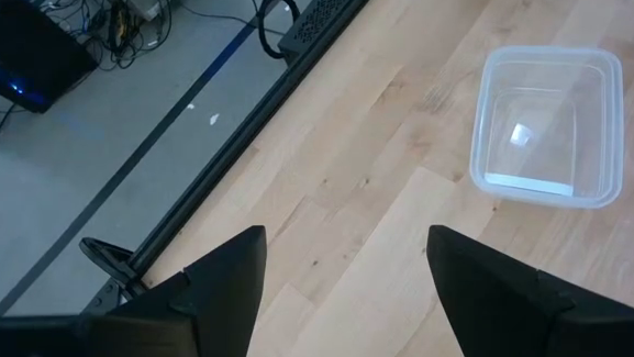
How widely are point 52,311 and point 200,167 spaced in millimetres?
891

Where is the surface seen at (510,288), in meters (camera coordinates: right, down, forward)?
(0.038, 0.022, 0.069)

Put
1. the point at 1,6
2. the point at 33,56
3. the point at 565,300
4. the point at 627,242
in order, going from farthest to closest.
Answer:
the point at 33,56, the point at 1,6, the point at 627,242, the point at 565,300

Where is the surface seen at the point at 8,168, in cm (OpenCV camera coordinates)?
(-179.1, -5.7, 204.6)

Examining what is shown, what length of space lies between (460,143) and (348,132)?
13.4cm

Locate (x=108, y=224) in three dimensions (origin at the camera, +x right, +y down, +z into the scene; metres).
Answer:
(-0.986, 0.218, 1.669)

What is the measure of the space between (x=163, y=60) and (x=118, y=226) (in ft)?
3.294

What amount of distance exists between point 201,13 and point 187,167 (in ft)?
3.445

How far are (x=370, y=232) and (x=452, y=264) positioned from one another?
0.304 m

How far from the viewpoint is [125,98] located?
2.025 meters

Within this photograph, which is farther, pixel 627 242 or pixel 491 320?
pixel 627 242

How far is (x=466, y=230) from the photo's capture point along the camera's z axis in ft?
1.199

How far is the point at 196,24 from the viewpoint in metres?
2.118

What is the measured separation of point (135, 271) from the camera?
17.20 inches

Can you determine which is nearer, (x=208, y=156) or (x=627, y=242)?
(x=627, y=242)

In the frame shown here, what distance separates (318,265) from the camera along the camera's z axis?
39.3 cm

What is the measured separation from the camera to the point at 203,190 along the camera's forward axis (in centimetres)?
46.5

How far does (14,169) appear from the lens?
202.8 centimetres

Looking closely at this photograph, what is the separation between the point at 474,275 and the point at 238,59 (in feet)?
6.501

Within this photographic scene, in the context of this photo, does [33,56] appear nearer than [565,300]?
No

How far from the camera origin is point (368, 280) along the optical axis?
37.1cm

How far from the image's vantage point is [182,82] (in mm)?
1945

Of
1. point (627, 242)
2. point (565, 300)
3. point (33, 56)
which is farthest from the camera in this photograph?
point (33, 56)
